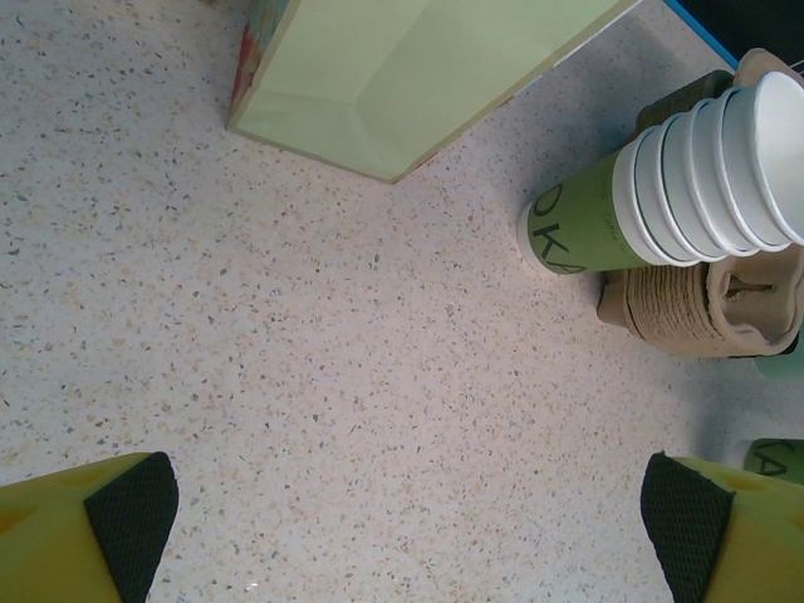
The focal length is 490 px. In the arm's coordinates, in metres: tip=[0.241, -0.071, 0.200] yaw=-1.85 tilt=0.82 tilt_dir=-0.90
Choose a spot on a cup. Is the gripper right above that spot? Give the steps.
Cup: pixel (763, 119)
Going straight down, the gripper lands at: (218, 415)
Error right in the picture ≈ 0.218 m
Error up in the picture ≈ 0.149 m
Picture right, in the arm's axes = (cos(yaw), sin(yaw)) = (cos(-1.85), sin(-1.85)) = (-0.276, -0.961)
Picture up, in the arm's axes = (-sin(yaw), cos(yaw)) = (0.961, -0.276)
Move = error right × picture right + error up × picture up = 0.218 × (-0.276, -0.961) + 0.149 × (0.961, -0.276) = (0.083, -0.251) m
Goal = tip + move = (0.241, -0.071) + (0.083, -0.251) = (0.324, -0.322) m
Distance to move = √(0.083² + (-0.251)²) = 0.264 m
Lined up (within 0.02 m)? 0.264 ≥ 0.02, so no
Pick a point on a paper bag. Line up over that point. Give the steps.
Paper bag: pixel (361, 87)
Going straight down, the gripper lands at: (218, 415)
Error right in the picture ≈ 0.039 m
Error up in the picture ≈ 0.155 m
Picture right, in the arm's axes = (cos(yaw), sin(yaw)) = (cos(-1.85), sin(-1.85)) = (-0.276, -0.961)
Picture up, in the arm's axes = (-sin(yaw), cos(yaw)) = (0.961, -0.276)
Move = error right × picture right + error up × picture up = 0.039 × (-0.276, -0.961) + 0.155 × (0.961, -0.276) = (0.138, -0.080) m
Goal = tip + move = (0.241, -0.071) + (0.138, -0.080) = (0.379, -0.151) m
Distance to move = √(0.138² + (-0.080)²) = 0.160 m
Already lined up (within 0.02 m)? 0.160 ≥ 0.02, so no
